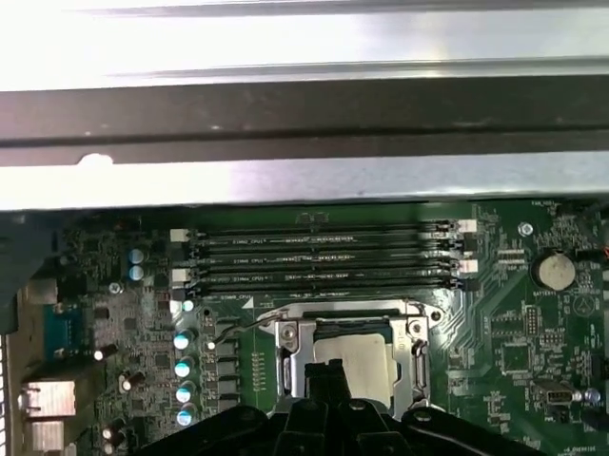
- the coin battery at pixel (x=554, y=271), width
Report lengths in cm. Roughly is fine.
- Probably around 2 cm.
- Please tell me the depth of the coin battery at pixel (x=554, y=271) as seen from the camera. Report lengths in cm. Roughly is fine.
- Looks like 20 cm.
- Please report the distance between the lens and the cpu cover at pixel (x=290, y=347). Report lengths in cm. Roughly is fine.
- It's roughly 20 cm from the lens.
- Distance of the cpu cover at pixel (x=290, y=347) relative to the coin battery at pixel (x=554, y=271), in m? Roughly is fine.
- Roughly 0.15 m.
